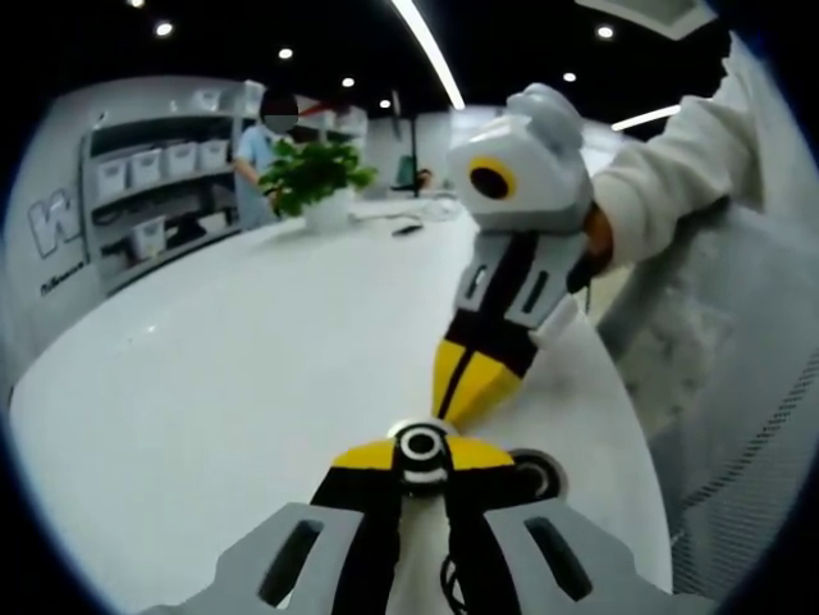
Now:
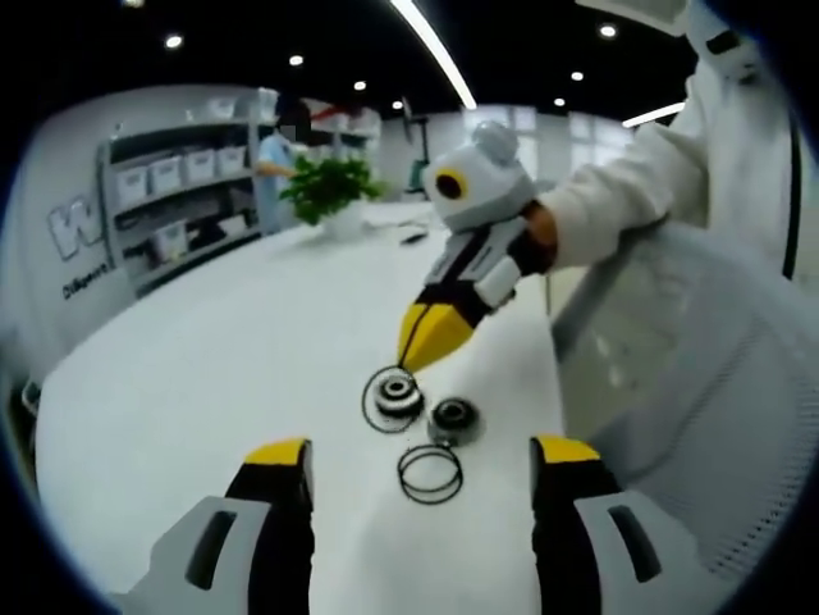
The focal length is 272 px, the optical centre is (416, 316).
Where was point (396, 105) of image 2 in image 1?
[383, 104]
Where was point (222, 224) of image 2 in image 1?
[201, 222]
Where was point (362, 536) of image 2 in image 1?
out of view
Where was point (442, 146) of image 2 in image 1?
[430, 145]
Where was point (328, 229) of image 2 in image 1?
[310, 222]
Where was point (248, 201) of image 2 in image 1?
[230, 198]
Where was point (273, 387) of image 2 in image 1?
[228, 424]
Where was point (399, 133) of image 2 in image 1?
[387, 130]
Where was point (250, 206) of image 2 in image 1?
[231, 204]
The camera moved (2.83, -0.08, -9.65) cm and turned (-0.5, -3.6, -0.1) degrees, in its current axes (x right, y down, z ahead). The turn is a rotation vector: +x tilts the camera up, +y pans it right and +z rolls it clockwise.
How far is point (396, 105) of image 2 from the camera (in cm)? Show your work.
Match in image 1: (383, 104)
Lens distortion: too large to triangulate
Depth by eye ≈ 380.8 cm
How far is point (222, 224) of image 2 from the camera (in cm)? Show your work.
Match in image 1: (201, 222)
Lens distortion: too large to triangulate
Depth by eye ≈ 191.8 cm
